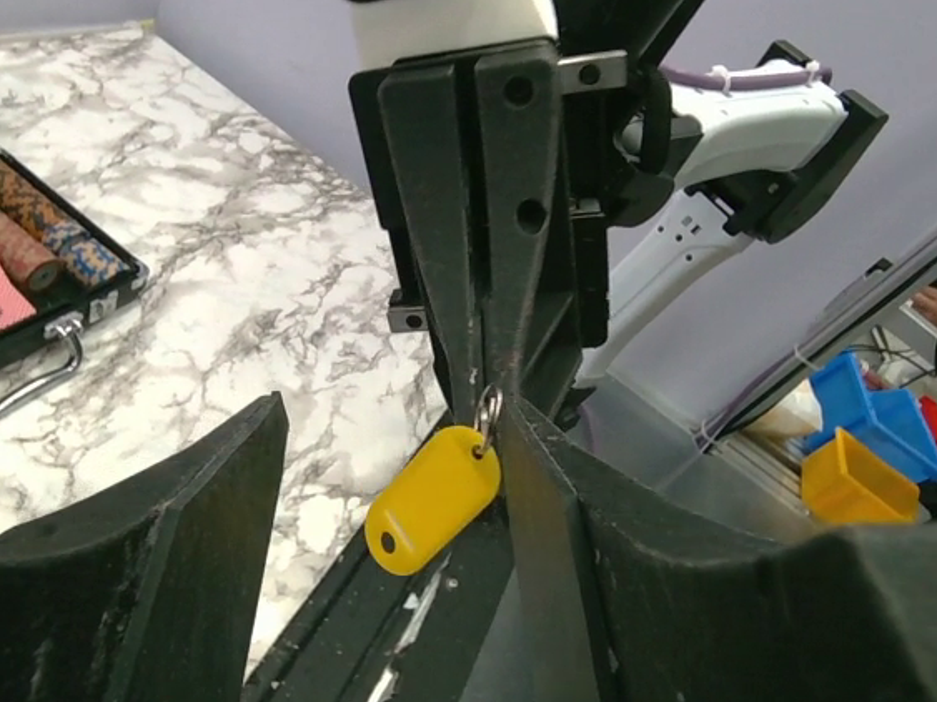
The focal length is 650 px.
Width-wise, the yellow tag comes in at 21 millimetres.
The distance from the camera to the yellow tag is 166 millimetres.
